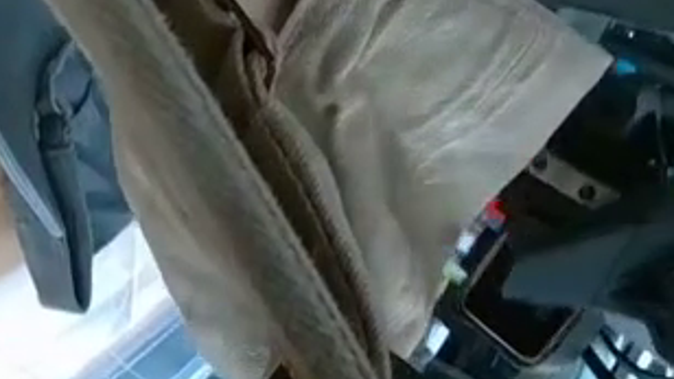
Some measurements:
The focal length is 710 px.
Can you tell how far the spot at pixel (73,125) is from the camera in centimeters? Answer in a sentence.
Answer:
Its depth is about 41.6 cm.
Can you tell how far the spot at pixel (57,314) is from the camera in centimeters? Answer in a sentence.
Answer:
Its depth is about 49.5 cm.
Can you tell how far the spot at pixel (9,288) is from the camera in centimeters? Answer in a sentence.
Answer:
Its depth is about 43.5 cm.
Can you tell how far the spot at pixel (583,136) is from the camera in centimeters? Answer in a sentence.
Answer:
Its depth is about 25.0 cm.
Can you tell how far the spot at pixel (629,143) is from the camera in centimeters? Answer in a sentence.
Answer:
Its depth is about 24.4 cm.
